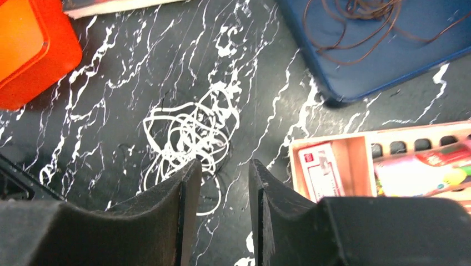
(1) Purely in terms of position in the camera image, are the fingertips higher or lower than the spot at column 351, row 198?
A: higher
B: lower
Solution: A: higher
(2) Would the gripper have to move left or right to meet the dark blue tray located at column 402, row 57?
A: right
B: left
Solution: A: right
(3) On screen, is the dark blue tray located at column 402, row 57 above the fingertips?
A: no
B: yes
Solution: B: yes
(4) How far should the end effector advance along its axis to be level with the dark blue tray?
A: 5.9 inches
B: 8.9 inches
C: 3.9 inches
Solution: A: 5.9 inches
